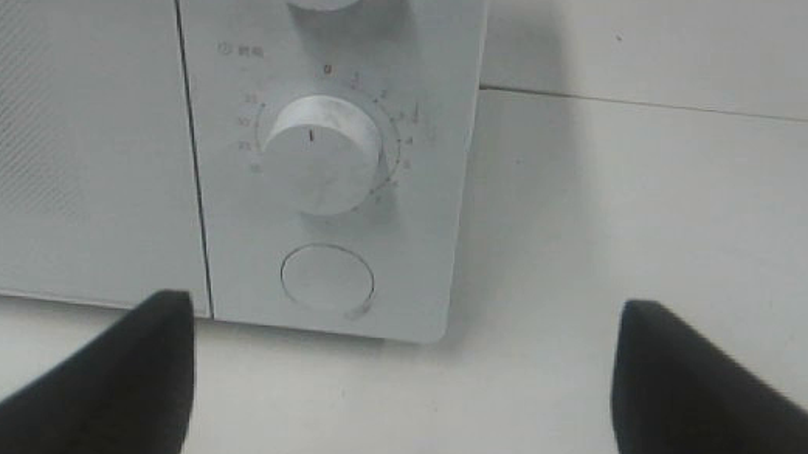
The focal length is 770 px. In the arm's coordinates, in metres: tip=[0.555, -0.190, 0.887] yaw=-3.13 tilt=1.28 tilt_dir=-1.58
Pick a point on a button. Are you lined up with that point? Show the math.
Button: at (328, 281)
Going straight down, the gripper lands: below the picture
Offset right in the picture ≈ -0.022 m
Offset up in the picture ≈ 0.127 m
Picture right, in the arm's axes = (cos(yaw), sin(yaw)) = (cos(-3.13), sin(-3.13)) = (-1.000, -0.012)
Picture up, in the arm's axes = (-sin(yaw), cos(yaw)) = (0.012, -1.000)
Move = offset right × picture right + offset up × picture up = -0.022 × (-1.000, -0.012) + 0.127 × (0.012, -1.000) = (0.024, -0.127) m
New position = tip + move = (0.555, -0.190) + (0.024, -0.127) = (0.579, -0.317) m
Length of the move = √(0.024² + (-0.127)²) = 0.129 m
Lined up (within 0.02 m)? 0.129 ≥ 0.02, so no
